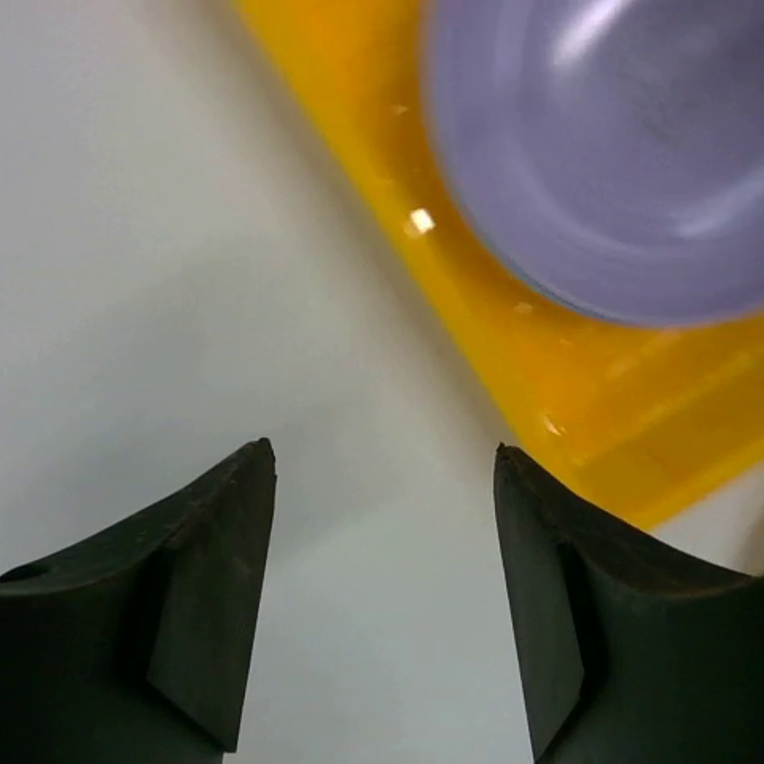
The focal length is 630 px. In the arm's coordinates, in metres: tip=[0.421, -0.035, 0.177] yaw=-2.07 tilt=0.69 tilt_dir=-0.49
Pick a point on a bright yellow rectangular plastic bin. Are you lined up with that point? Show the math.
Bright yellow rectangular plastic bin: at (642, 417)
Going straight down, the gripper lands at: (402, 359)
Gap right in the image ≈ 0.126 m
Gap up in the image ≈ -0.032 m
Image right, in the arm's axes = (cos(yaw), sin(yaw)) = (cos(-2.07), sin(-2.07)) = (-0.479, -0.878)
Image up, in the arm's axes = (-sin(yaw), cos(yaw)) = (0.878, -0.479)
Move = gap right · image right + gap up · image up = 0.126 · (-0.479, -0.878) + (-0.032) · (0.878, -0.479) = (-0.088, -0.095) m
Target = tip + move = (0.421, -0.035) + (-0.088, -0.095) = (0.333, -0.130) m
Distance to move = √((-0.088)² + (-0.095)²) = 0.129 m
Lined up (within 0.02 m)? 0.129 ≥ 0.02, so no
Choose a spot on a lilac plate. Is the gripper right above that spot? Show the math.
Lilac plate: at (667, 163)
Going straight down, the gripper lands at: (402, 359)
Gap right in the image ≈ 0.115 m
Gap up in the image ≈ 0.089 m
Image right, in the arm's axes = (cos(yaw), sin(yaw)) = (cos(-2.07), sin(-2.07)) = (-0.479, -0.878)
Image up, in the arm's axes = (-sin(yaw), cos(yaw)) = (0.878, -0.479)
Move = gap right · image right + gap up · image up = 0.115 · (-0.479, -0.878) + 0.089 · (0.878, -0.479) = (0.023, -0.144) m
Target = tip + move = (0.421, -0.035) + (0.023, -0.144) = (0.444, -0.179) m
Distance to move = √(0.023² + (-0.144)²) = 0.146 m
Lined up (within 0.02 m)? 0.146 ≥ 0.02, so no
